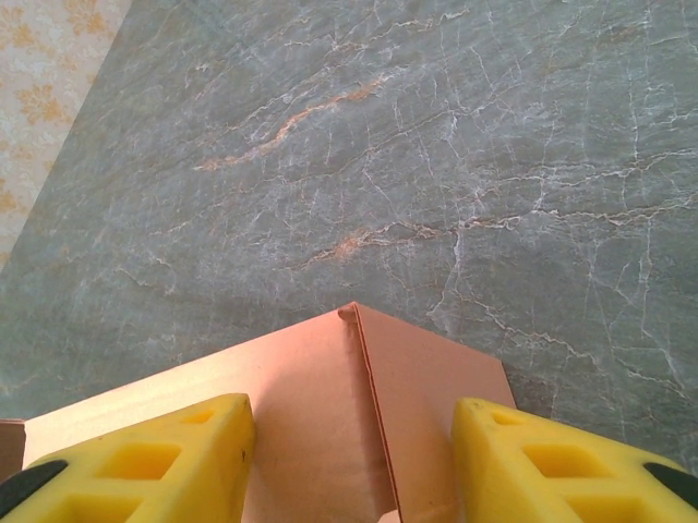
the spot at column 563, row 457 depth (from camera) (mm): 71
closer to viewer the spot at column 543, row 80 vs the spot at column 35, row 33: spot at column 543, row 80
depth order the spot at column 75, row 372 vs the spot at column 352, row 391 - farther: spot at column 75, row 372
